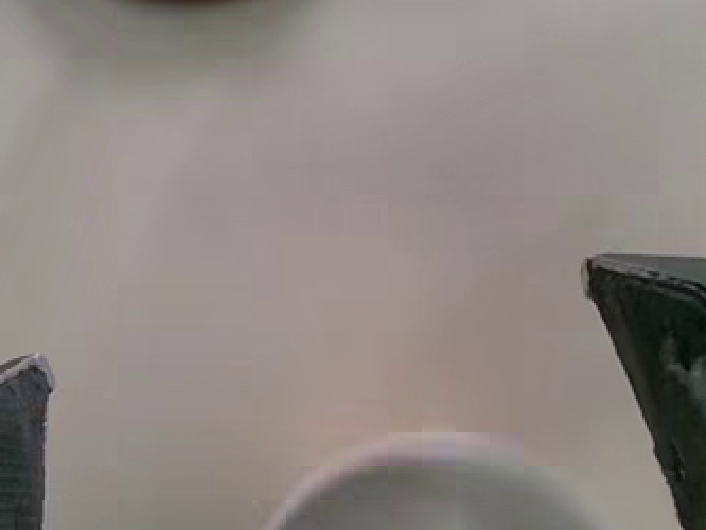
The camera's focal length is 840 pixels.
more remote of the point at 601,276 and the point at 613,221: the point at 613,221
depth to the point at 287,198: 9 inches
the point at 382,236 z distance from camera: 9 inches
